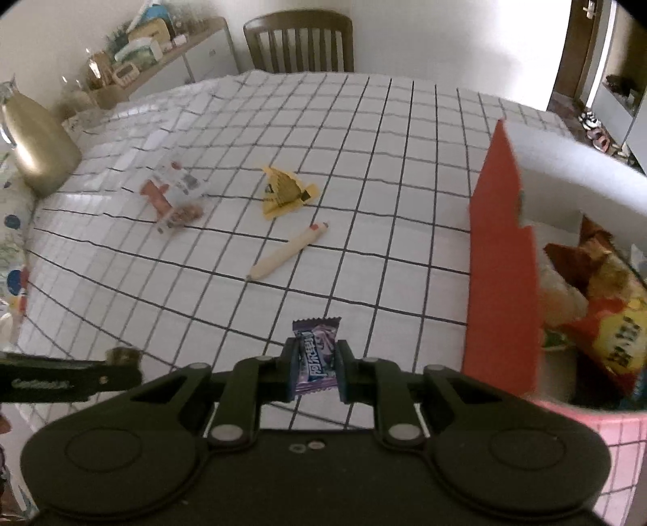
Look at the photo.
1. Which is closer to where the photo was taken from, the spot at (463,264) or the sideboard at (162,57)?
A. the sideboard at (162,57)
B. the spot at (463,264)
B. the spot at (463,264)
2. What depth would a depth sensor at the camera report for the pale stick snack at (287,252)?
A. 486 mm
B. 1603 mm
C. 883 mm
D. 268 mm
D. 268 mm
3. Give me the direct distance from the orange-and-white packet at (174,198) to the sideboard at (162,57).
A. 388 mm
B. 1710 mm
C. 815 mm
C. 815 mm
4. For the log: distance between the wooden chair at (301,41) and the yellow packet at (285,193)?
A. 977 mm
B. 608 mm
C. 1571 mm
A. 977 mm
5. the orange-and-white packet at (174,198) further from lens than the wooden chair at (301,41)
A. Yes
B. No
B. No
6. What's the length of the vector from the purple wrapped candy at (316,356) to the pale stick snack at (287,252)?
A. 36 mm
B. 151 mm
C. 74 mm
B. 151 mm
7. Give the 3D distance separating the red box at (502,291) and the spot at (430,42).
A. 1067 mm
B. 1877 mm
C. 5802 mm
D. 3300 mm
A. 1067 mm
